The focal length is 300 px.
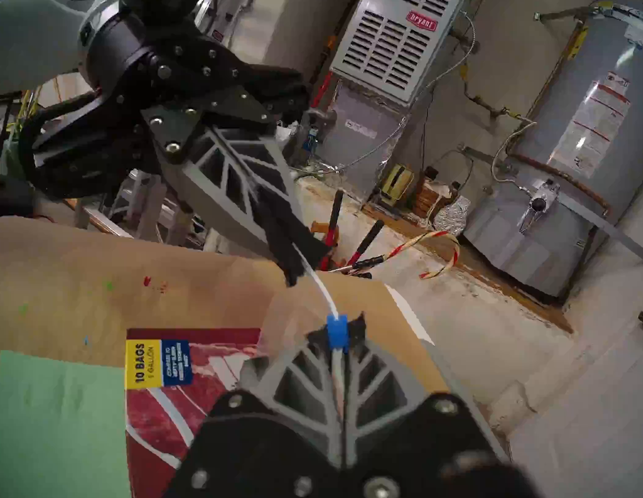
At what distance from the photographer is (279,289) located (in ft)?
1.104

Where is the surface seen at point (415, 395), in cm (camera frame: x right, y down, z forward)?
(2.5, 4.0, 7.6)

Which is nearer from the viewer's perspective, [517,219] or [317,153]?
[517,219]

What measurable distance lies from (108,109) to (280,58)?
1407 mm

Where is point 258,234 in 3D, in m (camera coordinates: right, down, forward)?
(-0.025, -0.006, 0.119)

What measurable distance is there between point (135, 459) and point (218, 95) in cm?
20.4

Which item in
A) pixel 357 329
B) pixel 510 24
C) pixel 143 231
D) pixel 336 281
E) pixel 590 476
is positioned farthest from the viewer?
pixel 510 24

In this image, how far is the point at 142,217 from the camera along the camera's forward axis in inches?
48.92

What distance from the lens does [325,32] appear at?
144.6 cm

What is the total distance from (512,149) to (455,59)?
0.508 metres

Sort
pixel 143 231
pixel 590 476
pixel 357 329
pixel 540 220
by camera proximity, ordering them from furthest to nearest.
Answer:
pixel 143 231 > pixel 540 220 > pixel 590 476 > pixel 357 329

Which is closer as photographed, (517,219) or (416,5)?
(416,5)

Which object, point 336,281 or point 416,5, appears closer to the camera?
point 336,281

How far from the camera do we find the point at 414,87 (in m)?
1.079

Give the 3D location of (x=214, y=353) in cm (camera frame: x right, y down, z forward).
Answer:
(-8.4, 8.0, 22.8)

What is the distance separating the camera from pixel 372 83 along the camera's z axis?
3.687 ft

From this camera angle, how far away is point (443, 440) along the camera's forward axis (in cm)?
5.9

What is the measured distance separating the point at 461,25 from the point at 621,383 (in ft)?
4.929

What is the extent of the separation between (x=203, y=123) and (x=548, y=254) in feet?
4.788

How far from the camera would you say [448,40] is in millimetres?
1057

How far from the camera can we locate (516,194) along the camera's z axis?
123.2 centimetres

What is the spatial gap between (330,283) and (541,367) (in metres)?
1.433

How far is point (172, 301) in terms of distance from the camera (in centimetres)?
25.7
